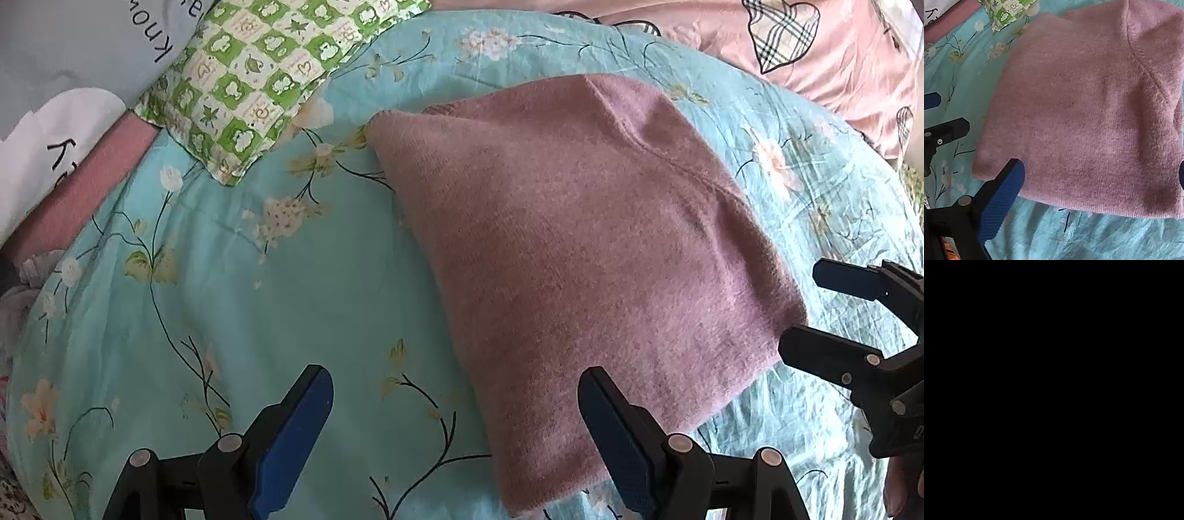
camera-to-mauve knit garment at 1094,111 distance (centimetres) = 16.6
point 1133,239 camera distance (centimetres) = 15.2
true distance the mauve knit garment at 1094,111 to point 1006,158 (centimetres) = 10.2
depth to point 1179,40 (centimetres) = 15.4
range point 1171,11 to point 1063,159 (centimetres) = 21.9
point 1063,159 depth from viewpoint (centimetres) = 17.4
